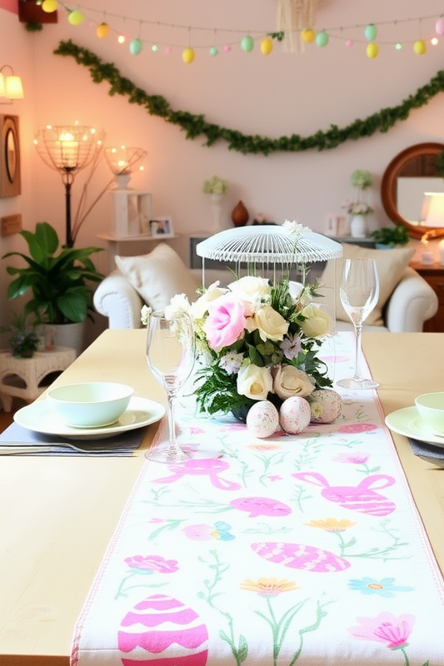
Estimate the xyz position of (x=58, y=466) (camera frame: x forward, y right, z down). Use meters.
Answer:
(1.83, -0.29, 0.24)

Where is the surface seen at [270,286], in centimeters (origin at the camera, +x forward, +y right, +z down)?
(206, 10, -9)

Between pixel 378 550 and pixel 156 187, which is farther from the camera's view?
pixel 156 187

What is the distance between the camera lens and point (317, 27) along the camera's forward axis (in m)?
6.49

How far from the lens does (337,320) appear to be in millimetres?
5327

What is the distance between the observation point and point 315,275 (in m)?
6.55

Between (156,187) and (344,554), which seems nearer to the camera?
(344,554)

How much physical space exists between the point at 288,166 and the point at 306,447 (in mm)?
4903

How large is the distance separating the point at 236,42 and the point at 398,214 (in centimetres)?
153

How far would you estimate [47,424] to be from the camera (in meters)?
2.02

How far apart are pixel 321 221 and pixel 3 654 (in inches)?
225

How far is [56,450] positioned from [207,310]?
1.28ft

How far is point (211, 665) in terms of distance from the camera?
114cm

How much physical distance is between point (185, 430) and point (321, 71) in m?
4.92

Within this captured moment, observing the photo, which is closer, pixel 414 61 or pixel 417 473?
pixel 417 473

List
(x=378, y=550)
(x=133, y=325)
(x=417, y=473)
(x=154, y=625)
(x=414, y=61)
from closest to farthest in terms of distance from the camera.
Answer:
(x=154, y=625)
(x=378, y=550)
(x=417, y=473)
(x=133, y=325)
(x=414, y=61)

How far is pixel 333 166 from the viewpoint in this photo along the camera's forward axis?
21.7 feet

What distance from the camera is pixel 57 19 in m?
6.46

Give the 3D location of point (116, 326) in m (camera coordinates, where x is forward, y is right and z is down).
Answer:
(5.35, -0.55, -0.03)

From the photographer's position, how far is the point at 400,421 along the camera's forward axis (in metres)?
2.00

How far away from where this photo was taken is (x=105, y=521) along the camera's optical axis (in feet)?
5.08

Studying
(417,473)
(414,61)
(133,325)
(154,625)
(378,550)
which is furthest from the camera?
(414,61)

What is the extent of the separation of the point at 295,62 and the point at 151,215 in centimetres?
137
